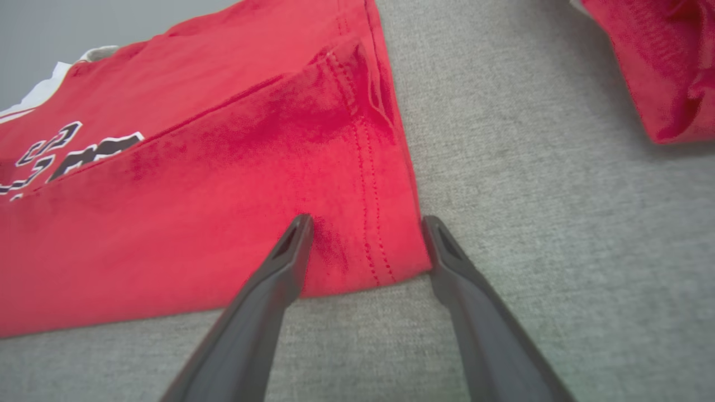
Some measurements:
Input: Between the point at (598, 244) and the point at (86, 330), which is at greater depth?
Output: the point at (86, 330)
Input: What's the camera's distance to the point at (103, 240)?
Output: 13.1 centimetres
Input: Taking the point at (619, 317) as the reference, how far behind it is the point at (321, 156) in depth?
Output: 4.6 centimetres
